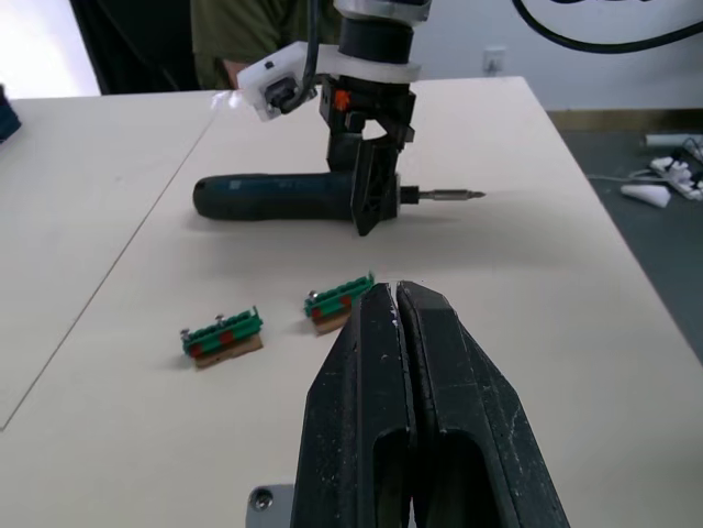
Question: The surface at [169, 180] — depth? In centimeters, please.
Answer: 43.6

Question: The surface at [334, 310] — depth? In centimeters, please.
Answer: 27.8

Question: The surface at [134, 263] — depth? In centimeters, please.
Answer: 34.2

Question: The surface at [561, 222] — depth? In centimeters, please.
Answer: 35.3

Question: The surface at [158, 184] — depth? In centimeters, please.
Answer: 43.1

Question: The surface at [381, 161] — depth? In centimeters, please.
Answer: 30.4

